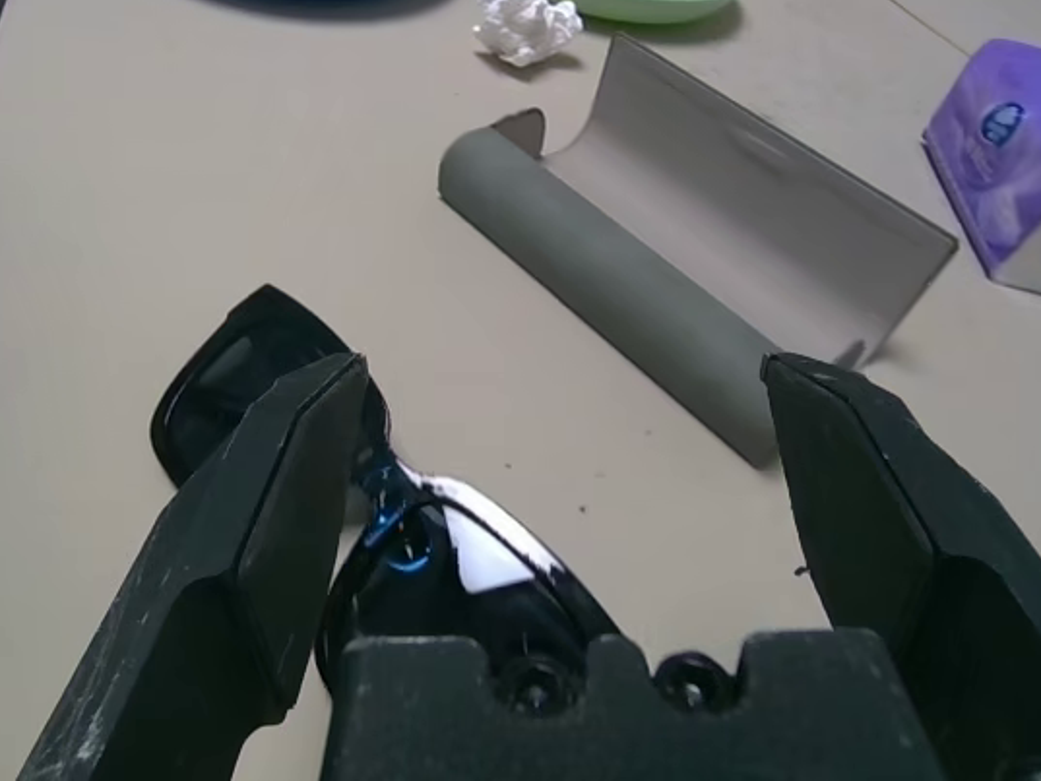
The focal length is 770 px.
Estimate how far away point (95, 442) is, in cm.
18.5
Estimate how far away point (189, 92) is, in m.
0.30
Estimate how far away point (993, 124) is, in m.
0.34
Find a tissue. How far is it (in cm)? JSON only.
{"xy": [524, 30], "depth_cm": 36.9}
